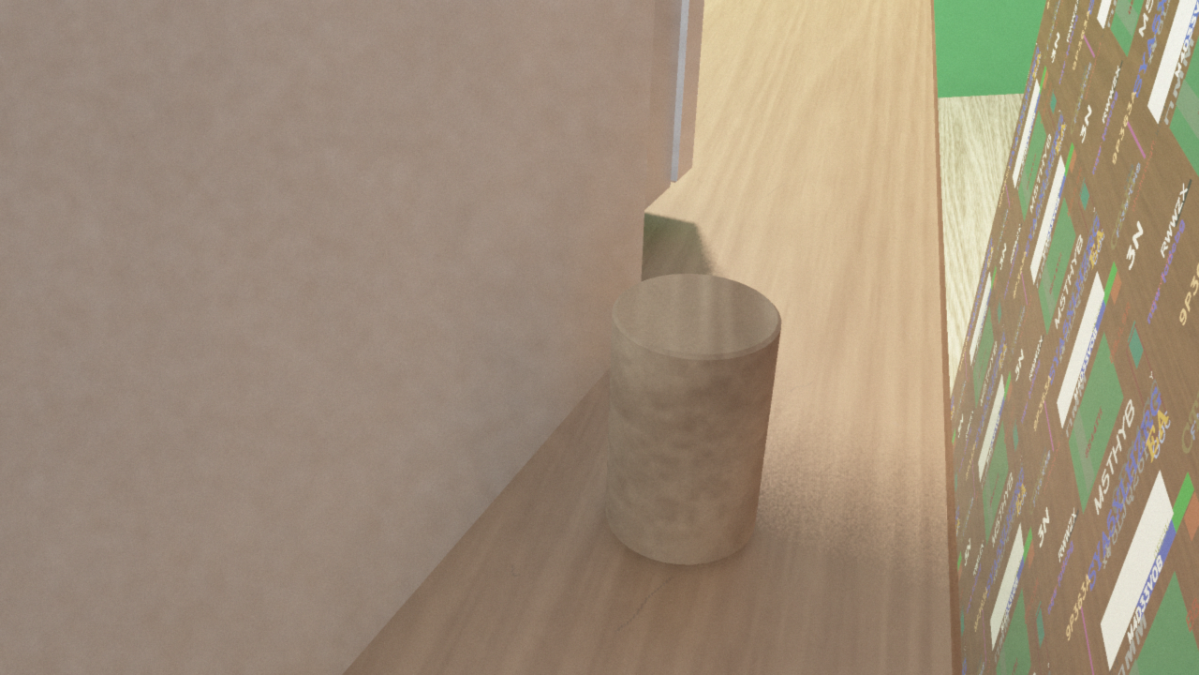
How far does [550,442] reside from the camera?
0.21m

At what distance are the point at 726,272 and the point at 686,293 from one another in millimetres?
104

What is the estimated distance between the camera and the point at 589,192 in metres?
0.20

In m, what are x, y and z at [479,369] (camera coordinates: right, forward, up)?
(-0.021, 0.178, -0.006)

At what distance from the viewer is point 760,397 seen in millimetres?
169

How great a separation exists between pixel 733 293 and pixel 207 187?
9.3 centimetres

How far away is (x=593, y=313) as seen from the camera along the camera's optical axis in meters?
0.22

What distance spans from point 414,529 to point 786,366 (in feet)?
0.34

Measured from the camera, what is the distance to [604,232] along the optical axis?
0.704ft

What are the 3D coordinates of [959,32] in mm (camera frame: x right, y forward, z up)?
(1132, 3272, 958)

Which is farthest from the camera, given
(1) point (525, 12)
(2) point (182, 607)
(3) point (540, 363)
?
(3) point (540, 363)

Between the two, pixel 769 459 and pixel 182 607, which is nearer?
pixel 182 607

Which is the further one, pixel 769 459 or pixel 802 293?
pixel 802 293

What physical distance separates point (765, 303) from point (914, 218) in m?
0.15

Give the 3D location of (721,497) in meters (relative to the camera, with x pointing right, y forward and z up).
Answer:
(0.021, 0.176, -0.027)

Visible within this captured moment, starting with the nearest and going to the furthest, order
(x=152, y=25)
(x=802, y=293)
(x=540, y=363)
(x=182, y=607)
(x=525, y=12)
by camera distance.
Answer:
(x=152, y=25) → (x=182, y=607) → (x=525, y=12) → (x=540, y=363) → (x=802, y=293)

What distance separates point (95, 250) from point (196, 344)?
18 millimetres

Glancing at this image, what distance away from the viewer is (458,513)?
18.4cm

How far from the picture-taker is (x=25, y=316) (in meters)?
0.09

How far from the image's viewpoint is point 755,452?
176 mm

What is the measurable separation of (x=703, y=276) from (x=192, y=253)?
9.4 centimetres

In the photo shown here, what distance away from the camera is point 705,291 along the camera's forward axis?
178 millimetres
